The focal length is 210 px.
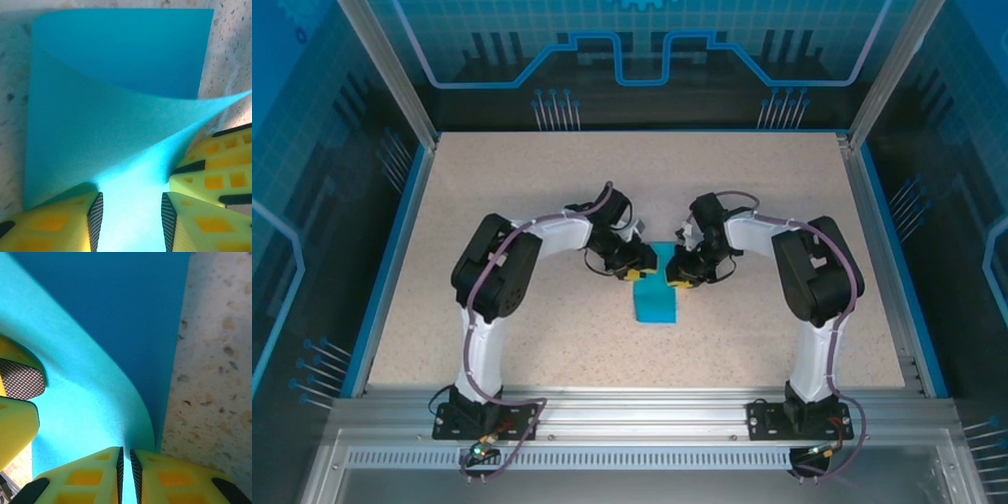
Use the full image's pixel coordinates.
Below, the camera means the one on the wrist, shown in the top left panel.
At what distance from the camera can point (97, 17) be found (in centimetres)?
5.8

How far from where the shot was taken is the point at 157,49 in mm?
78

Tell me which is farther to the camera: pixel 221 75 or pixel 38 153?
pixel 221 75

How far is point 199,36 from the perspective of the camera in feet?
0.30

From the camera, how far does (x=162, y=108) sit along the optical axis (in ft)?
0.31

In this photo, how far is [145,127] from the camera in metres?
0.09

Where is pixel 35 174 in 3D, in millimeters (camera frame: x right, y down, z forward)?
(-29, 16, 66)

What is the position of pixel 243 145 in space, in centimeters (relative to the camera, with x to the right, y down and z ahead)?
(6.9, 1.1, 11.9)

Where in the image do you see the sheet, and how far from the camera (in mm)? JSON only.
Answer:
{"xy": [107, 120], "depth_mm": 75}

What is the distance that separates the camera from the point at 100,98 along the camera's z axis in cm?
6.9

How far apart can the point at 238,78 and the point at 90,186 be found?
0.401 feet

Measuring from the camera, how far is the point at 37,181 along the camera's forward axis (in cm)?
6.7

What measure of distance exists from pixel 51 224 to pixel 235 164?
0.10 metres

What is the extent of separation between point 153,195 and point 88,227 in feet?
0.20

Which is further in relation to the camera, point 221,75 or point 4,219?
point 221,75

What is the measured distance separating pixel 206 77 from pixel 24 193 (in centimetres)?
10.2

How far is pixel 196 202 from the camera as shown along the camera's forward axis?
0.07 m

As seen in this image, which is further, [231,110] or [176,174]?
[231,110]
